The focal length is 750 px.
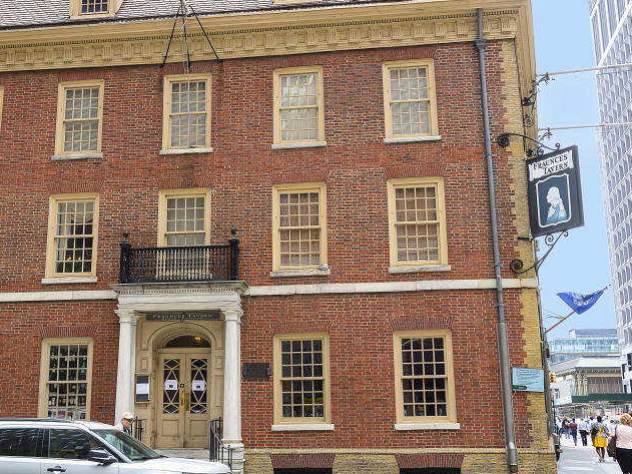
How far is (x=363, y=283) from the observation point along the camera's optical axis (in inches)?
708

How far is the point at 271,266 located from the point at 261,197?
5.73 feet

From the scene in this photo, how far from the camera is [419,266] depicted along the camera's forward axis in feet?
59.1

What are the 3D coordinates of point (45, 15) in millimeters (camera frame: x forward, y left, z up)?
(20841, 7641, 6263)

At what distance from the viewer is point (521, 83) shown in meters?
21.9

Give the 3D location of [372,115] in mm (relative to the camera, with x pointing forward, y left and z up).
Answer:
(18862, -1388, 3018)

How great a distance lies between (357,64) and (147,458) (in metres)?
11.7

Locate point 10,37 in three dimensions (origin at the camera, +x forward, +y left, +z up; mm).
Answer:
(19715, 8188, 5350)

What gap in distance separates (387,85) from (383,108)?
636 mm

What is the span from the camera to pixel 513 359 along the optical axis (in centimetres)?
1736

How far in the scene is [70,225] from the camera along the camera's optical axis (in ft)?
63.0

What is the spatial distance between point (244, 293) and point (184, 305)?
4.83 feet

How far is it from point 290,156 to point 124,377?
6.70 metres

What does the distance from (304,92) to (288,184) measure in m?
2.52

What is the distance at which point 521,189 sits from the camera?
59.3ft

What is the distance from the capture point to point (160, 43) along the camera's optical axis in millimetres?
19631

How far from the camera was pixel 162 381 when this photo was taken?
1869 centimetres

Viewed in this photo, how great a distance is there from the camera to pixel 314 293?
1799 cm
